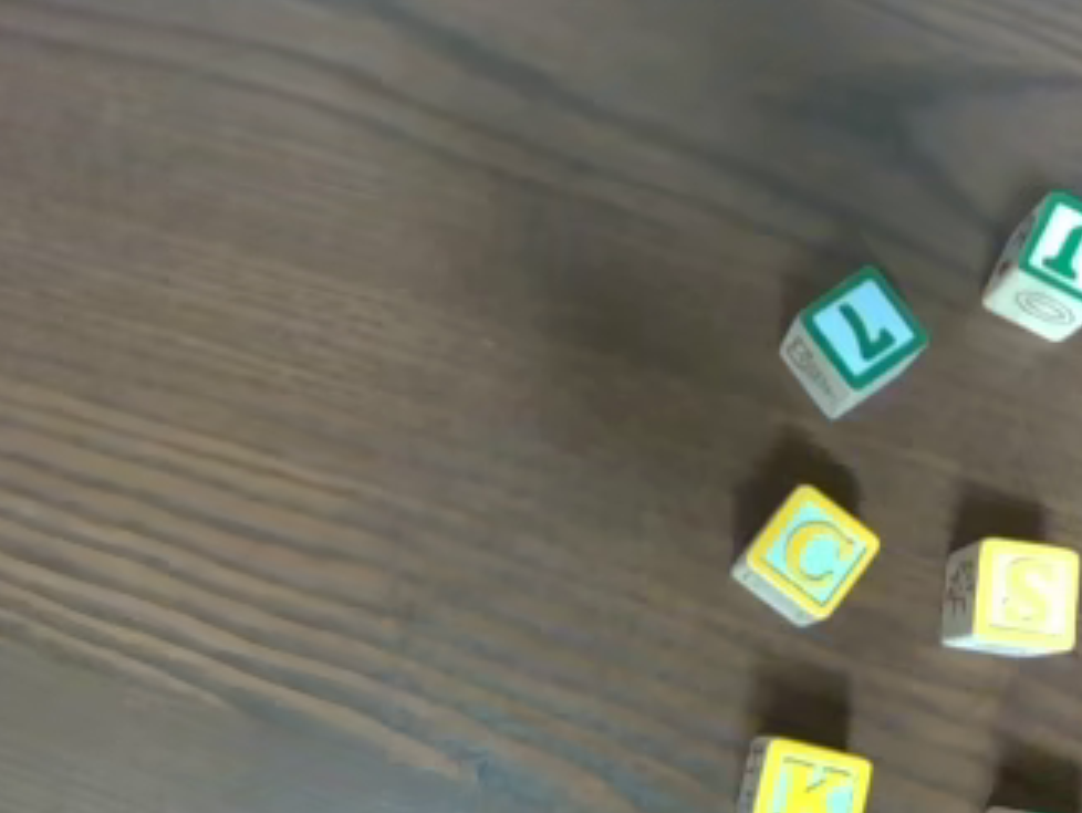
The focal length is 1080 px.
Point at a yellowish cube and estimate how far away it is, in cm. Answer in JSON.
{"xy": [804, 562], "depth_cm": 31.4}
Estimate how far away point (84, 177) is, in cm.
35.6
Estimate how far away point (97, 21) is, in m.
0.365
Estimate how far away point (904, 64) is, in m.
0.370
